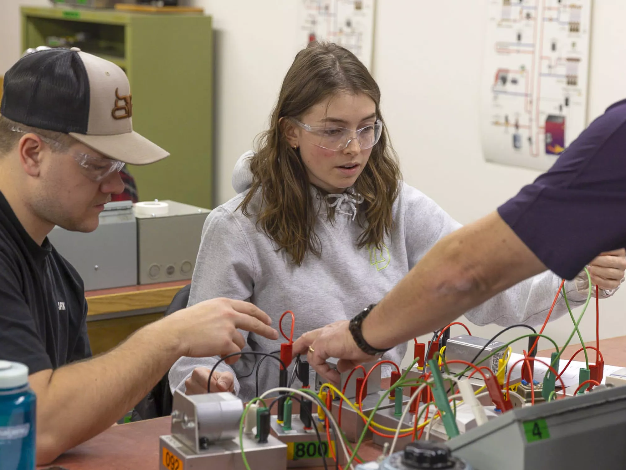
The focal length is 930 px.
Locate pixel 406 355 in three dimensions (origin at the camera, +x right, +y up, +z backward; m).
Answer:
(0.33, -0.43, -3.26)

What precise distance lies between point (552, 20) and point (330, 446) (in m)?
2.01

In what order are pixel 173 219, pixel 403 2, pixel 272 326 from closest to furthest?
1. pixel 272 326
2. pixel 173 219
3. pixel 403 2

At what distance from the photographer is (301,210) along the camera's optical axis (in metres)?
2.08

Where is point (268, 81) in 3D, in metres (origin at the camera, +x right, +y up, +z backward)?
(-0.20, 0.70, -4.25)

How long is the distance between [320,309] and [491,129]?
141 cm

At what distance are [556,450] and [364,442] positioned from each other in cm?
48

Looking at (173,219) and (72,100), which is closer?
(72,100)

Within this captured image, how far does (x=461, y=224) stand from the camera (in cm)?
292

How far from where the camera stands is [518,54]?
308cm

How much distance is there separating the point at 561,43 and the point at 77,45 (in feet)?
8.53

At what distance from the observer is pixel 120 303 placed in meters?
2.91

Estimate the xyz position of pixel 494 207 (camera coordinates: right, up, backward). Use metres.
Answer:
(0.64, 0.10, -3.22)

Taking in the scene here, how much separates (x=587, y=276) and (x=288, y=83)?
0.79 metres

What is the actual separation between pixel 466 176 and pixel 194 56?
166cm

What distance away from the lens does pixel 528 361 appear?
161cm

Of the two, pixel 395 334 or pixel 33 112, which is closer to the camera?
pixel 395 334

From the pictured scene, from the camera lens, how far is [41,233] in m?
1.64

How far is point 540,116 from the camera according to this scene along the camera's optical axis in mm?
3034

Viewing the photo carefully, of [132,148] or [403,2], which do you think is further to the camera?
[403,2]

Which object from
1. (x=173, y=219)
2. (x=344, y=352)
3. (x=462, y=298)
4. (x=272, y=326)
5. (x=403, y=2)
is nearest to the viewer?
(x=462, y=298)

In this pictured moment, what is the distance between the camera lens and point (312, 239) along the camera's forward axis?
210 centimetres

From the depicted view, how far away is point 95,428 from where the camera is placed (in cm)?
145
